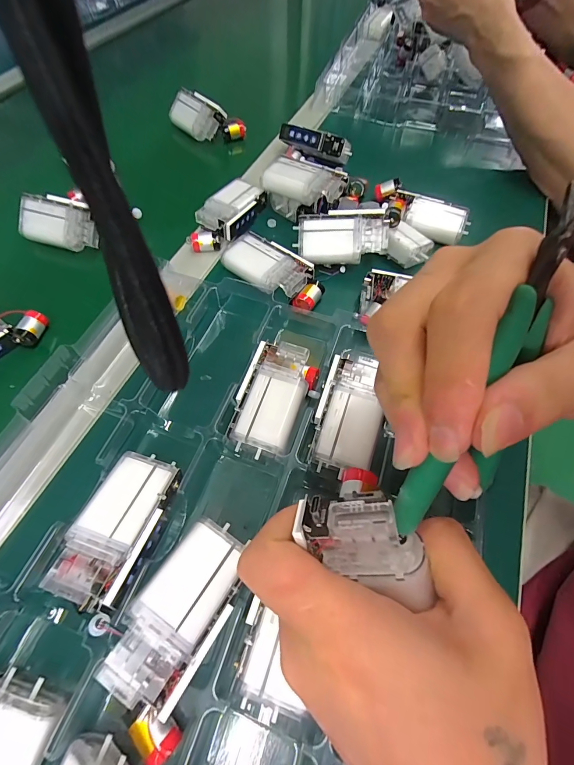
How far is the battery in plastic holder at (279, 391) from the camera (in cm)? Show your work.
Endpoints: (286, 341), (238, 448)
True size ≈ 8.3 cm
Size in the image = √((286 − 238)² + (448 − 341)²) = 117 px
Focal length ≈ 340 px
Distance = focal length × true size / size in the image = 340 × 8.3 / 117 = 24.1 cm
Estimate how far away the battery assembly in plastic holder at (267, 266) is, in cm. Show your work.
Endpoints: (230, 244), (304, 287)
True size ≈ 7.8 cm
Size in the image = √((304 − 230)² + (287 − 244)²) = 86 px
Distance = focal length × true size / size in the image = 340 × 7.8 / 86 = 30.8 cm
